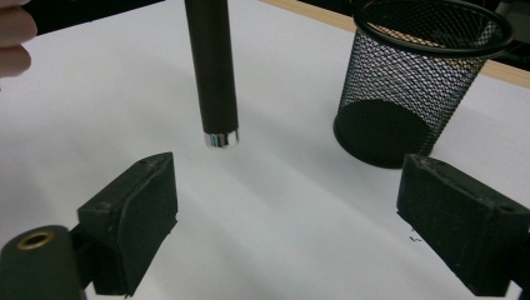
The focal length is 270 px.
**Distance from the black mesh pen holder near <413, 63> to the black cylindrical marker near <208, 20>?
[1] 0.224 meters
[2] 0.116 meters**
[2] 0.116 meters

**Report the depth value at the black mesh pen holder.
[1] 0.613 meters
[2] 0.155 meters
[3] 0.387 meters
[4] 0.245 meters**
[2] 0.155 meters

